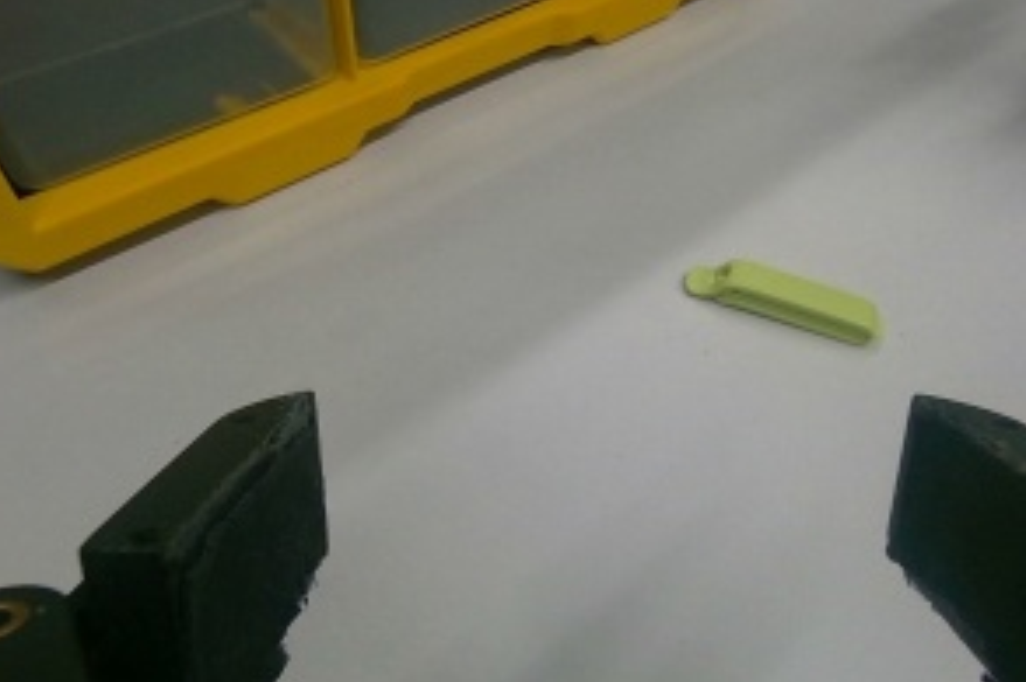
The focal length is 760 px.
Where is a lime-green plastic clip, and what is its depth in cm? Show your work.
Position in the image: (751, 288)
Edge pixels: (695, 269), (879, 326)
Apparent span = √((879 − 695)² + (326 − 269)²) = 193 px
Actual span ≈ 6.4 cm
Depth = focal length × actual span / apparent span = 760 × 6.4 / 193 = 25.2 cm
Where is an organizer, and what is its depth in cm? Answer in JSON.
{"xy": [92, 99], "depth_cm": 23.3}
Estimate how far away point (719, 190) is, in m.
0.306
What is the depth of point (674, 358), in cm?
25.3
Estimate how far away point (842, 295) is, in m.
0.259
